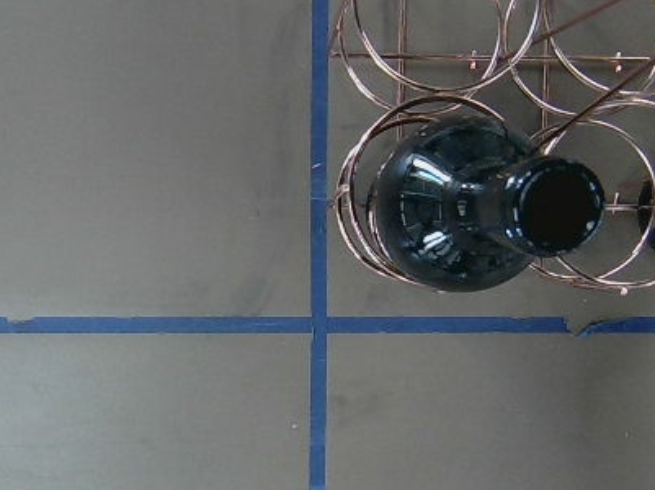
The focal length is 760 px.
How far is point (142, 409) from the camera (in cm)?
46.7
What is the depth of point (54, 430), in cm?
46.7
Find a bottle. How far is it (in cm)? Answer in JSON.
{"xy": [469, 203], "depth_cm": 26.2}
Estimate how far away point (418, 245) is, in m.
0.294
